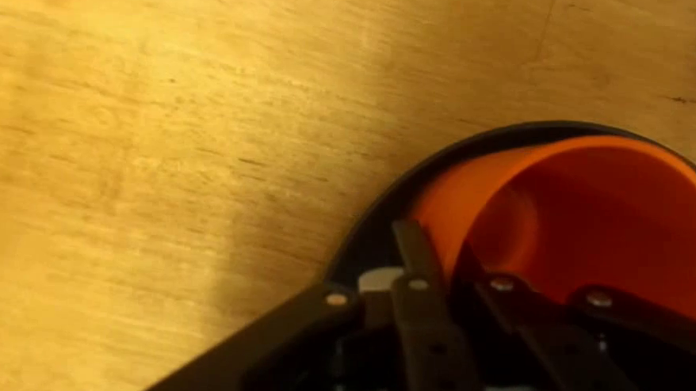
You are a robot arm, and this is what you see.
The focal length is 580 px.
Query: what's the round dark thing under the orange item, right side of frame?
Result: a dark bowl or plate
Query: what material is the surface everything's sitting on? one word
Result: wood
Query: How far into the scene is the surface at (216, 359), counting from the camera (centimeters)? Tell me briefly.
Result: It's roughly 10.0 cm from the lens.
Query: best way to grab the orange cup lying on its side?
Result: Pinch the wall at its open rim gently and lift it straight up so it doesn't roll.
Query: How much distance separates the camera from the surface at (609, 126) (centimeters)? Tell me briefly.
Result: That's 26.8 cm.
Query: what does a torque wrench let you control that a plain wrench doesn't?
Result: how tightly a bolt is turned
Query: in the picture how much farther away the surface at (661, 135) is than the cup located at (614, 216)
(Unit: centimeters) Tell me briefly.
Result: I'd say 6.3 cm.
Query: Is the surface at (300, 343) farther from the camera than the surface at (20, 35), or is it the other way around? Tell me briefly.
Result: The surface at (20, 35).
